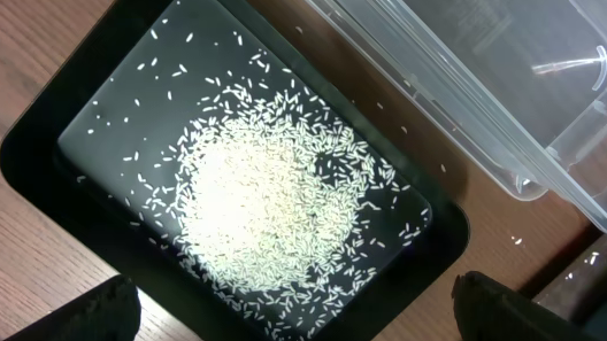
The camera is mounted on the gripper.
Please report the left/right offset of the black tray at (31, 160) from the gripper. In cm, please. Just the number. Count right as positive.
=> -18.0
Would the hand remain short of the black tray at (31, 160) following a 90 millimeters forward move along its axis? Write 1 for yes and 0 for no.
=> 1
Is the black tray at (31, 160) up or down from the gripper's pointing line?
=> down
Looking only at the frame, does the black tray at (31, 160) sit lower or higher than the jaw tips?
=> higher
